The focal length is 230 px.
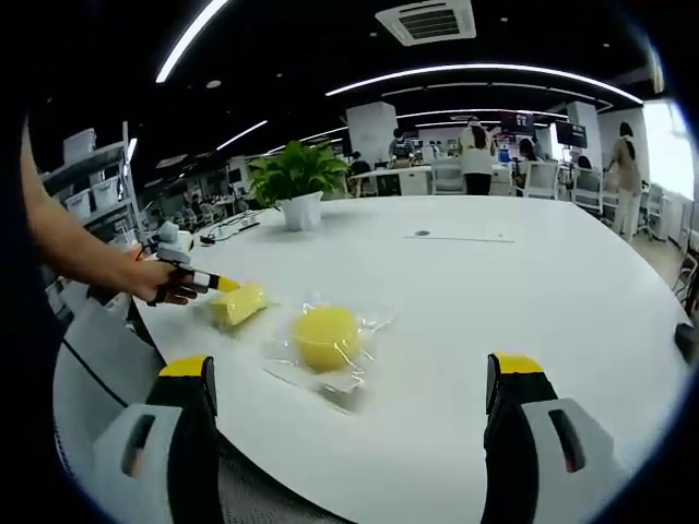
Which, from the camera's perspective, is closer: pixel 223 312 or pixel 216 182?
pixel 223 312

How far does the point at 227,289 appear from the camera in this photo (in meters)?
0.40

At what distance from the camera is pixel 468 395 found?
17.4 centimetres

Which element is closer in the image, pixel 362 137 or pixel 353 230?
pixel 353 230

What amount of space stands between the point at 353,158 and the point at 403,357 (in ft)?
18.19

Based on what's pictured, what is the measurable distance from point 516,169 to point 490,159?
0.45 metres

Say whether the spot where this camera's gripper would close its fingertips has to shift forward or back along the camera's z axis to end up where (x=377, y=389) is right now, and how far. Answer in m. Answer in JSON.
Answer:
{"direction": "forward", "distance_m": 0.081}

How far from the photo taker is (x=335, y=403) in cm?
19.9

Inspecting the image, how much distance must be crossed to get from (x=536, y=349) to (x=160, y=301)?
60.5 centimetres

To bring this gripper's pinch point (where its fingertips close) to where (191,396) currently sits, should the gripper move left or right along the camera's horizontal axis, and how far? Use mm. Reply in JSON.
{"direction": "left", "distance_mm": 75}

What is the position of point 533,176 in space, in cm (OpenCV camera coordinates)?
(188.2, -84.9, 172.0)

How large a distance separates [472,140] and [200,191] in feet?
19.97

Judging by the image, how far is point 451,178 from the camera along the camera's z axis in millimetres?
2900

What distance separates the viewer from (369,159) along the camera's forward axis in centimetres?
533.6

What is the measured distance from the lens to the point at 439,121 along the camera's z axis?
5088mm

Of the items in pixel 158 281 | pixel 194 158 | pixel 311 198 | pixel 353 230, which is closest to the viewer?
pixel 158 281

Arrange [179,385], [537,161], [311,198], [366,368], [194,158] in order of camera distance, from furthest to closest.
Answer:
[194,158] → [537,161] → [311,198] → [366,368] → [179,385]

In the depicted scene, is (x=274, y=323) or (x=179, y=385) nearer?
(x=179, y=385)

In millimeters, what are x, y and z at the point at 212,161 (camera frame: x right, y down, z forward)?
(-3753, -2618, 4975)

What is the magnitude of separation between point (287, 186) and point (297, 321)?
1.964 ft

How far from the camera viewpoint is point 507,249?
0.42 metres

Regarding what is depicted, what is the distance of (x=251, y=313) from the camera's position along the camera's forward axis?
0.37 metres

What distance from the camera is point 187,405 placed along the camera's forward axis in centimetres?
5.7

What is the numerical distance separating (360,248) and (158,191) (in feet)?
20.64

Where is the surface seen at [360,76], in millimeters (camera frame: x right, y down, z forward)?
(168, -3336, 3269)

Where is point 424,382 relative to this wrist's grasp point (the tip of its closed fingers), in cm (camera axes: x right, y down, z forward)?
(6.3, 7.3, 7.6)

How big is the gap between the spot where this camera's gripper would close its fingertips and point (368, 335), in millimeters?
167
